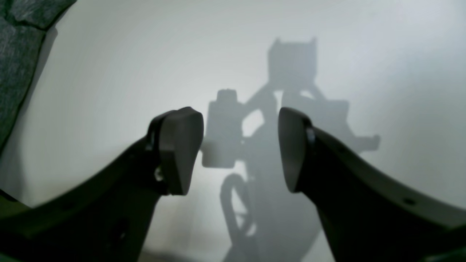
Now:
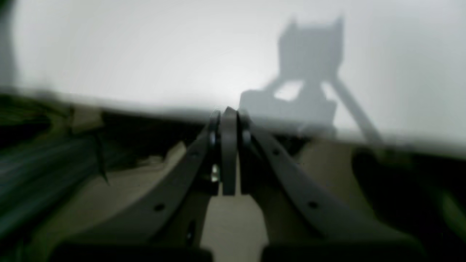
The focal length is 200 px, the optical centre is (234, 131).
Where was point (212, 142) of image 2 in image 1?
on the gripper
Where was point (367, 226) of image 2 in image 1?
on the gripper
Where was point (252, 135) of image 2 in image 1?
on the gripper
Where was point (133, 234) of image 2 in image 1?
on the gripper
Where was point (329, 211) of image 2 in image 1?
on the gripper
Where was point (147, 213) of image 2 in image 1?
on the gripper
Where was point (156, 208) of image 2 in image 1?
on the gripper
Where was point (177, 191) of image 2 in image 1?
on the gripper
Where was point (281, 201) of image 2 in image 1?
on the gripper
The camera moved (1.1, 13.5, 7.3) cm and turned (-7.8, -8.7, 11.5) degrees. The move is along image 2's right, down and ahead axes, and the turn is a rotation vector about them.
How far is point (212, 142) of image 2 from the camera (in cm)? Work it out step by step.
Match in image 1: it moves with the camera, so can't triangulate
Depth ≈ 9.1 cm
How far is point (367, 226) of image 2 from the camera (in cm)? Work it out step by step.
Match in image 1: it moves with the camera, so can't triangulate
Depth ≈ 5.0 cm
